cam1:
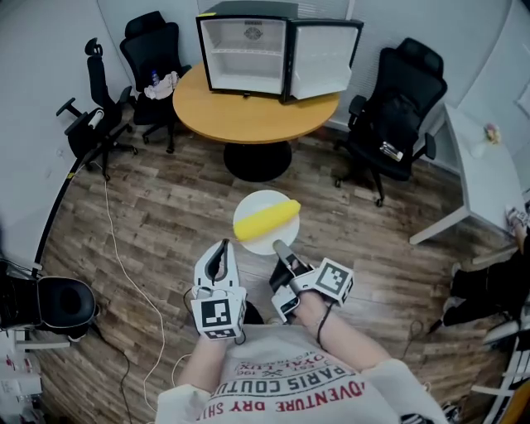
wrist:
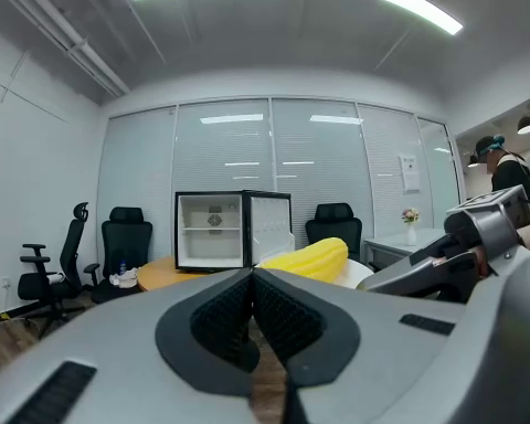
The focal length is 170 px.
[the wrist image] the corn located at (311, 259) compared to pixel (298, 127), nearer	the corn located at (311, 259)
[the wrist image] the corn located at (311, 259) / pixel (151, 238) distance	180 centimeters
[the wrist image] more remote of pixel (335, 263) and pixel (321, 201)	pixel (321, 201)
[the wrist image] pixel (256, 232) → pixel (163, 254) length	118 centimeters
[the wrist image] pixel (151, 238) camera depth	149 centimeters
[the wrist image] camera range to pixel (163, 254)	150 centimeters
